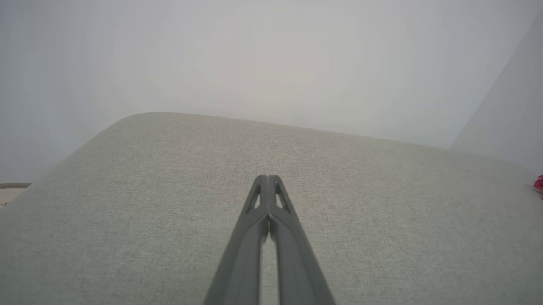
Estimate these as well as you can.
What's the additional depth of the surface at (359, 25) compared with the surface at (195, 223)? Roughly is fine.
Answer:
30 cm
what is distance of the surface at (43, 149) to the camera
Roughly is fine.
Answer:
65 cm
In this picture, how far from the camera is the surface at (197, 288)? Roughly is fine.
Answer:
17 cm
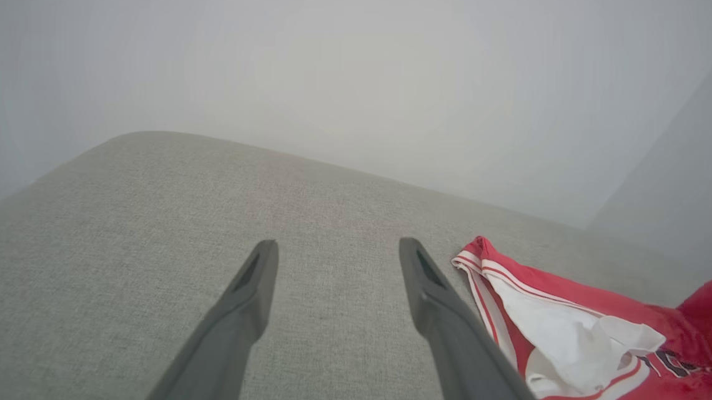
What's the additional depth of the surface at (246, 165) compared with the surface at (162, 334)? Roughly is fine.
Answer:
21 cm
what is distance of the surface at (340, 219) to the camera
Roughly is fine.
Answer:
34 cm
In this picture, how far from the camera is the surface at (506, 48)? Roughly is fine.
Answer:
56 cm
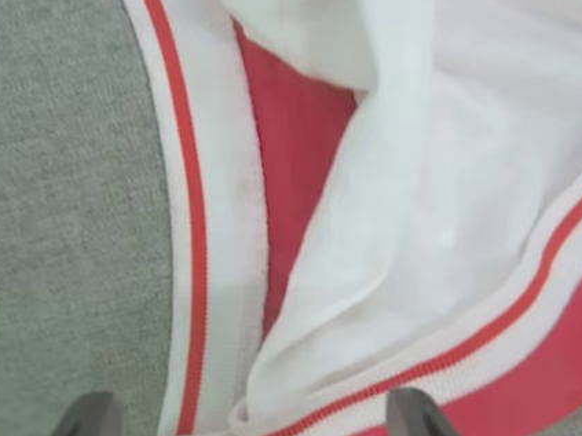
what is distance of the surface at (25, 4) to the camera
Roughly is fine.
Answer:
18 cm
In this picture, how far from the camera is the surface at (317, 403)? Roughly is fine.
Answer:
16 cm
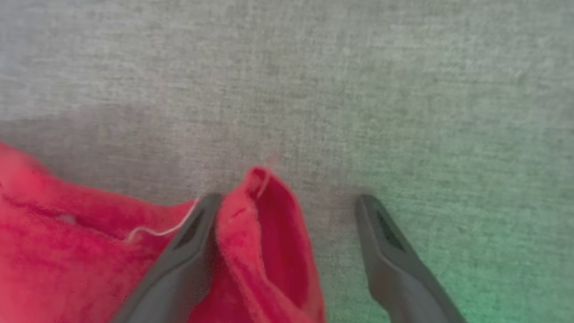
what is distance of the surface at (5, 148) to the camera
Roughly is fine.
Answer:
10 cm
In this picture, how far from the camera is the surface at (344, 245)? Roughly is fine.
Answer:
10 cm
